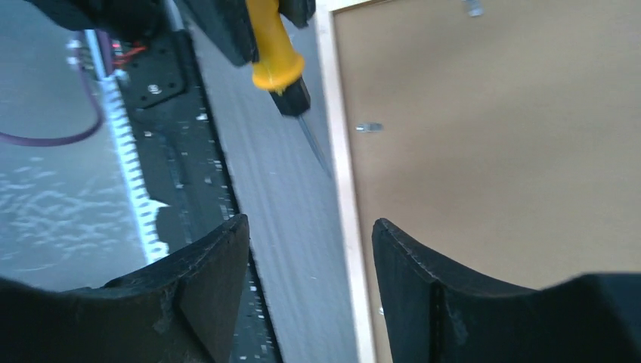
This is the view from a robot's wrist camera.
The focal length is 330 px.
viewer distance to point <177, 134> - 369 millimeters
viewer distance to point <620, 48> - 254 millimeters
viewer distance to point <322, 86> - 323 millimeters
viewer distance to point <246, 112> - 347 millimeters
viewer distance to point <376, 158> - 311 millimeters
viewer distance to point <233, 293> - 120 millimeters
